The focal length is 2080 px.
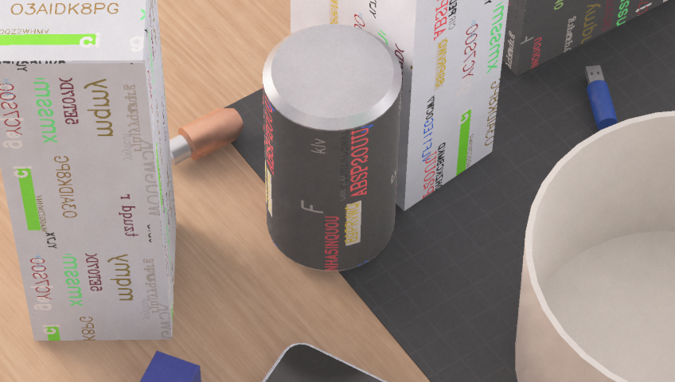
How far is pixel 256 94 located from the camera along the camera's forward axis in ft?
3.709

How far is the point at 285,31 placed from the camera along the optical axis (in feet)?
3.805

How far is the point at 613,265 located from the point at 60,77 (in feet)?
1.075

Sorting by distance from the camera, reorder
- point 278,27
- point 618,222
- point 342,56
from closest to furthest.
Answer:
1. point 342,56
2. point 618,222
3. point 278,27

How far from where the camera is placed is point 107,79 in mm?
875

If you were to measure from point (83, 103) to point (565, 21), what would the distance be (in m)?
0.338

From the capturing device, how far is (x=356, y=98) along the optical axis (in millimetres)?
971

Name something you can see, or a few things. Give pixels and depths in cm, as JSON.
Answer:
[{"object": "can", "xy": [331, 146], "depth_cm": 97.3}]

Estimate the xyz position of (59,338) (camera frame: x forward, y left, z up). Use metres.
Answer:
(1.032, 0.138, -0.073)

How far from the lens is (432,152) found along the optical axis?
106.1 centimetres

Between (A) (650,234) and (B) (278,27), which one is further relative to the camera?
(B) (278,27)

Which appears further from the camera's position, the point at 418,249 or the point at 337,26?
the point at 418,249

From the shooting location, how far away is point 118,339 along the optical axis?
1.033 meters

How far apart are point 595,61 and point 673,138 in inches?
5.59

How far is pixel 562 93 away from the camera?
1133 mm

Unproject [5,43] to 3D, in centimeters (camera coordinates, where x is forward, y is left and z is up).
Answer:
(87.2, 13.9, 6.2)

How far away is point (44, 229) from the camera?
0.959 meters

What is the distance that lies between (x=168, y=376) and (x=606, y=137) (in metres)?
0.239
